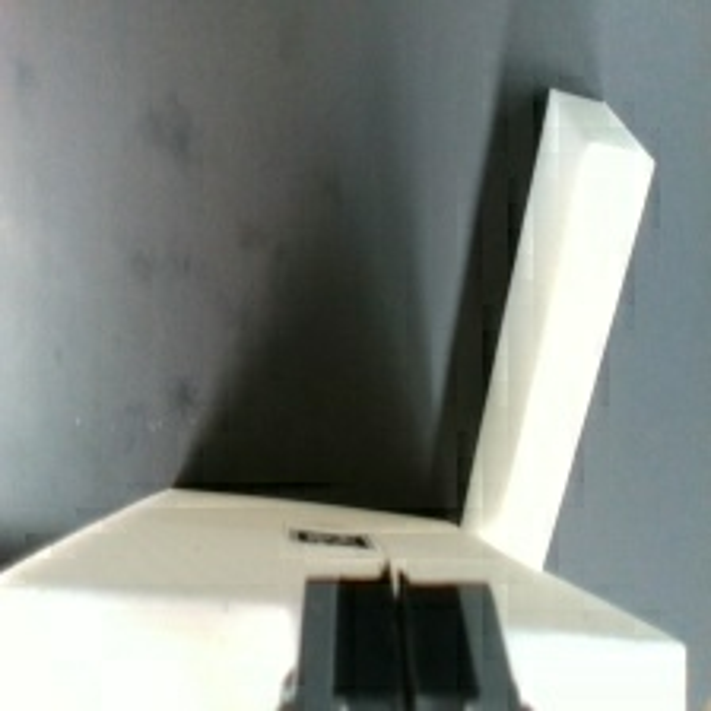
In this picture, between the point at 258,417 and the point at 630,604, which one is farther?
the point at 630,604

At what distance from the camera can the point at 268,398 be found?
19.6 cm

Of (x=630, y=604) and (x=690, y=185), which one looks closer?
(x=690, y=185)

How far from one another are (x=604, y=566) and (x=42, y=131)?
0.25 m

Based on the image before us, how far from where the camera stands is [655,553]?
0.789 feet

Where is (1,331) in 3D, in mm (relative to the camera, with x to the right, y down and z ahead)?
(-128, -4, 178)

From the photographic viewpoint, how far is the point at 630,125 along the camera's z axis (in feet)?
0.57

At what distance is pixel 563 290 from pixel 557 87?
1.60 inches

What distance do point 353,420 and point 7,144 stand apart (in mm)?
129

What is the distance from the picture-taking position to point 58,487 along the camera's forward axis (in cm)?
20.1

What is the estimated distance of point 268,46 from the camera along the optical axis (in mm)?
157

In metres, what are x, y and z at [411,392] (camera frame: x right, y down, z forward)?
(0.020, 0.010, 0.201)

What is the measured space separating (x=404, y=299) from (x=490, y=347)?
0.121ft

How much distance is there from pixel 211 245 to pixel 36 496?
0.321ft

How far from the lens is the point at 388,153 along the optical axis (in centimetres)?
17.0

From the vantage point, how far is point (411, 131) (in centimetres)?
16.9

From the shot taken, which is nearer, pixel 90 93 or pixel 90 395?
pixel 90 93

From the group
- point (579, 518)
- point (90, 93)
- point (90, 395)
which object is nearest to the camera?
point (90, 93)

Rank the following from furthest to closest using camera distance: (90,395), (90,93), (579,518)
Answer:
(579,518)
(90,395)
(90,93)

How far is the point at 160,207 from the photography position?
0.555ft

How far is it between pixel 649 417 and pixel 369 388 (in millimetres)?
121

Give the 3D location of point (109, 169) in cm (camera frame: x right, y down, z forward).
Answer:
(-8.2, -3.3, 16.4)

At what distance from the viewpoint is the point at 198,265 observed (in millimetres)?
177
